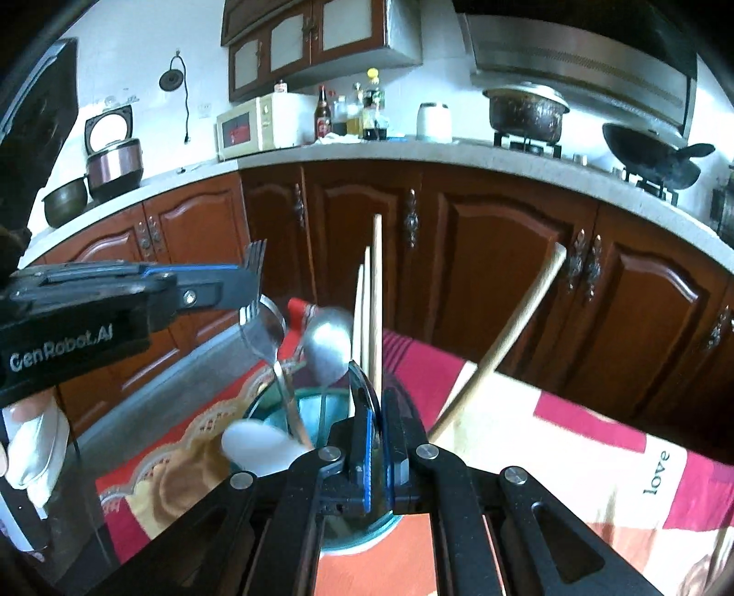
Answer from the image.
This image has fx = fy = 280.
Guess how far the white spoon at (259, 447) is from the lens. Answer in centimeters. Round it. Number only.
13
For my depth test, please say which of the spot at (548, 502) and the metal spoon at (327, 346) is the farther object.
metal spoon at (327, 346)
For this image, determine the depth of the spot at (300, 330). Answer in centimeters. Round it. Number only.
44
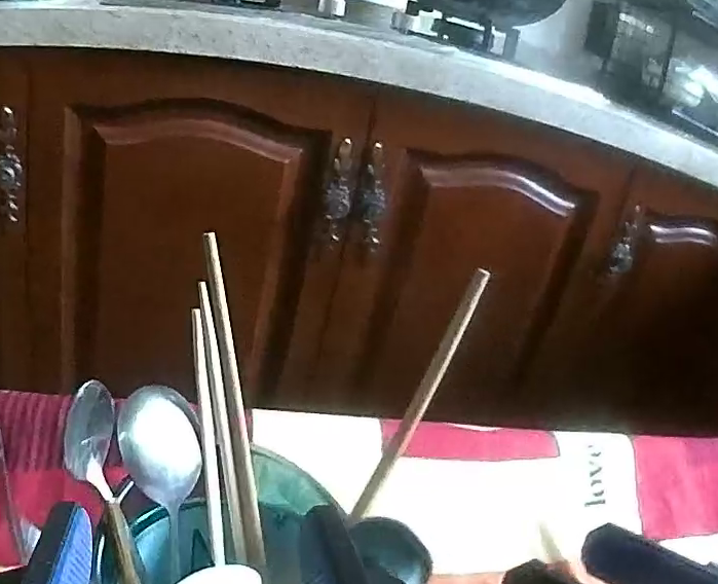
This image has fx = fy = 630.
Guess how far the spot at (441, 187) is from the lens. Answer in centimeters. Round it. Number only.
81
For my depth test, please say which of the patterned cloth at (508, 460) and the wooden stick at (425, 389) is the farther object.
patterned cloth
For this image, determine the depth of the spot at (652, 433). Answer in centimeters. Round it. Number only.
112
